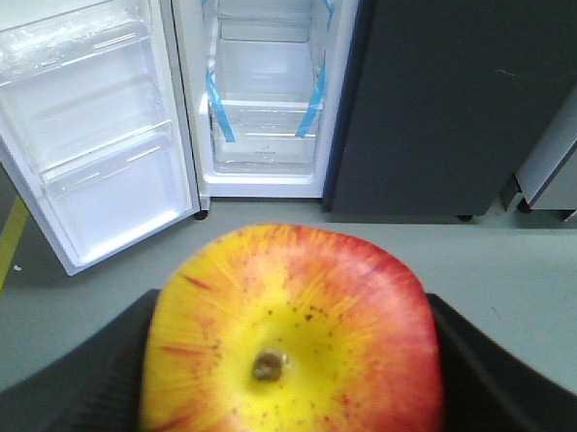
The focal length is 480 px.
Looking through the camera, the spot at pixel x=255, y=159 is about 1377 millimetres away.
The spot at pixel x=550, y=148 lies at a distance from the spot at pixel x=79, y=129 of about 1163 millimetres.
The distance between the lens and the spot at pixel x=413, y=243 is 1413 millimetres.
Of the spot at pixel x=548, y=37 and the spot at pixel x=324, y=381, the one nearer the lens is the spot at pixel x=324, y=381.
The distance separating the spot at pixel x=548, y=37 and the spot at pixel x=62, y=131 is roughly 963 millimetres.
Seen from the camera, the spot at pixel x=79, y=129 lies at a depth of 931 millimetres.
